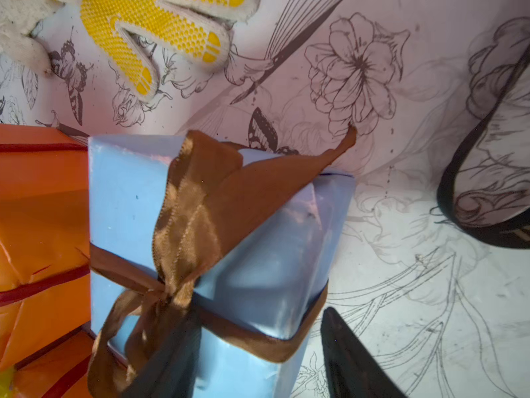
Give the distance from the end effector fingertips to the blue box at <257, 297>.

About 1.8 cm from the blue box at <257, 297>.

